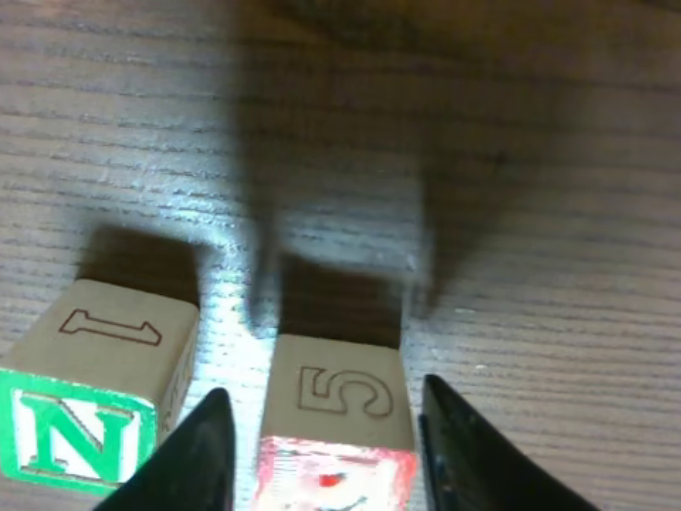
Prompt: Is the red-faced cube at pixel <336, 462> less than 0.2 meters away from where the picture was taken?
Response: yes

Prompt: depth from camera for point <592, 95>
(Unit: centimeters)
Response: About 8.6 centimeters.

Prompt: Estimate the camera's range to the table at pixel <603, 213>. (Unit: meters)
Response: 0.097 meters.

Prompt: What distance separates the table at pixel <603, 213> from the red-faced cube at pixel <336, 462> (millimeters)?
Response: Just about 73 millimeters.

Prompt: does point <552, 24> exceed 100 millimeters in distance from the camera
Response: no

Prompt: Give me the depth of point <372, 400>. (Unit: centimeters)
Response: About 9.5 centimeters from the camera.

